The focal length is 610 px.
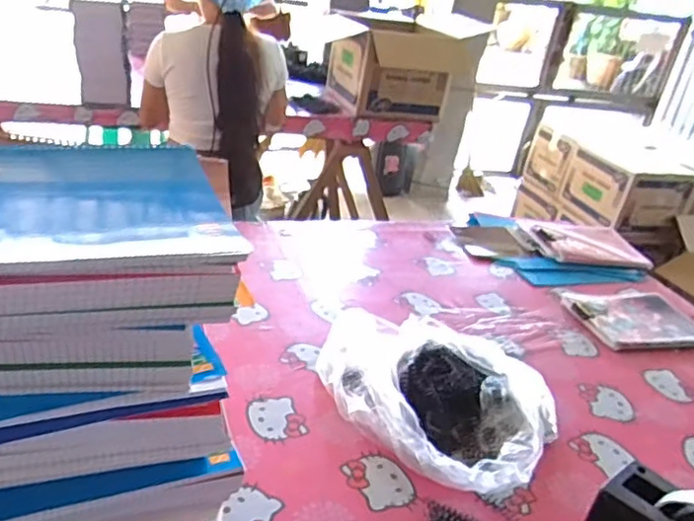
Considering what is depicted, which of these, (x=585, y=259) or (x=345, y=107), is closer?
(x=585, y=259)

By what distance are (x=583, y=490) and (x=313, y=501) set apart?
33.7 centimetres

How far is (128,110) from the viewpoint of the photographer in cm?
192.8

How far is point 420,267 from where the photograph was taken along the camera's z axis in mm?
1255

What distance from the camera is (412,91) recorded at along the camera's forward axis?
2.180m

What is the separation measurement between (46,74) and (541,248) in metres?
1.964

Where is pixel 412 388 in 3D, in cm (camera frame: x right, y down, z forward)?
(8.4, 17.0, 82.4)

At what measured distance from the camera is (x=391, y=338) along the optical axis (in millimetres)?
945

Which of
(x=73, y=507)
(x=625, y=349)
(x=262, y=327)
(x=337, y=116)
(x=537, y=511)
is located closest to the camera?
(x=73, y=507)

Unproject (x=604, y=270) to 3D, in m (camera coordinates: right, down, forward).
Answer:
(0.530, 0.023, 1.356)

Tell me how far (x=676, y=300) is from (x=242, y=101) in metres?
1.121

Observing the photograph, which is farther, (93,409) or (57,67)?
(57,67)

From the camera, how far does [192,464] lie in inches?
21.85

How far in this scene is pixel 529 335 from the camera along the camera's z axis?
3.532 ft

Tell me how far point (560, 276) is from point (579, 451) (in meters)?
0.536

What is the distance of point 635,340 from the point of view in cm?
111.7

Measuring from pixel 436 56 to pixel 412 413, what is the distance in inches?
66.99

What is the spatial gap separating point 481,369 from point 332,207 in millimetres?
1739

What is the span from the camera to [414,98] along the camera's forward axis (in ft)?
7.214

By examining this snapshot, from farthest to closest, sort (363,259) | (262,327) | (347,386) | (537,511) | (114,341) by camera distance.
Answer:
(363,259), (262,327), (347,386), (537,511), (114,341)

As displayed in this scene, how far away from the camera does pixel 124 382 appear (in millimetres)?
457

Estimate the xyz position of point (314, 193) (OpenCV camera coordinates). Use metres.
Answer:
(-0.141, -0.273, 2.546)

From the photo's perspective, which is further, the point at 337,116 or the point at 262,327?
the point at 337,116
